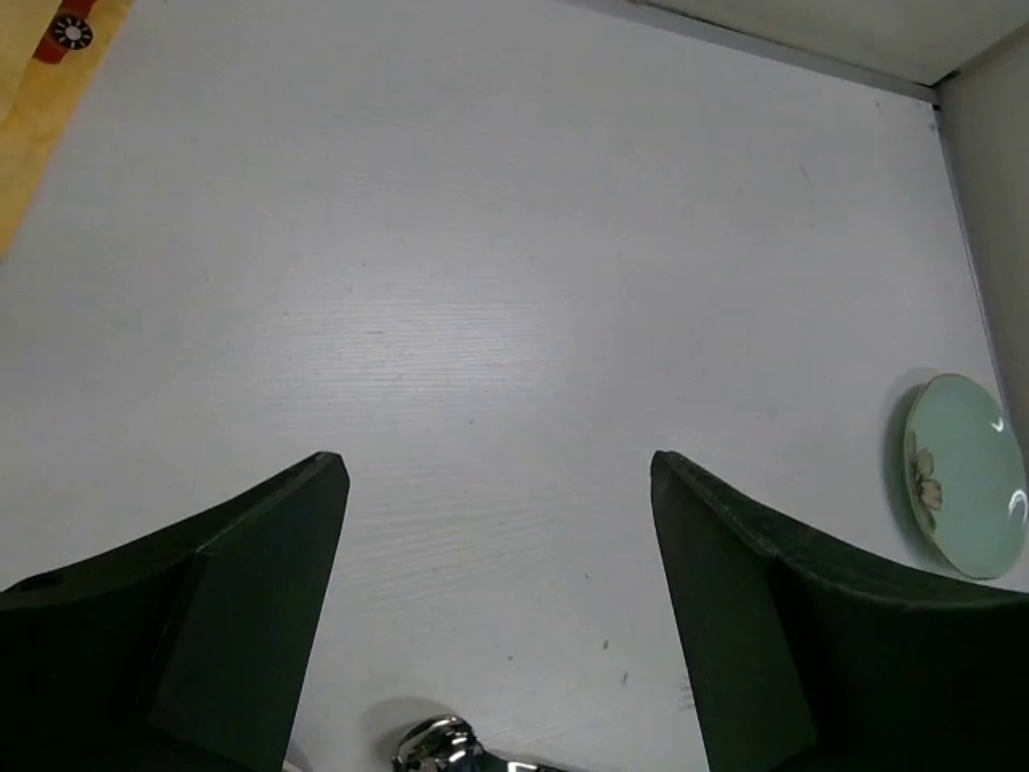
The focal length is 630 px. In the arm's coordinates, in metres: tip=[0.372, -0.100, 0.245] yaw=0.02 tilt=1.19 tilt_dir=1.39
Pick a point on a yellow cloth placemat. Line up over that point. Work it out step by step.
Yellow cloth placemat: at (49, 89)
Where the gripper would land: (326, 516)
Gap right in the image ≈ -0.156 m
Gap up in the image ≈ 0.212 m
Image right, in the arm's axes = (cos(yaw), sin(yaw)) = (cos(0.02), sin(0.02)) = (1.000, 0.020)
Image up, in the arm's axes = (-sin(yaw), cos(yaw)) = (-0.020, 1.000)
Move = gap right × image right + gap up × image up = -0.156 × (1.000, 0.020) + 0.212 × (-0.020, 1.000) = (-0.160, 0.209) m
New position = tip + move = (0.372, -0.100) + (-0.160, 0.209) = (0.212, 0.109) m
Length of the move = √((-0.160)² + 0.209²) = 0.263 m
Lined up before moving (within 0.02 m)? 0.263 ≥ 0.02, so no
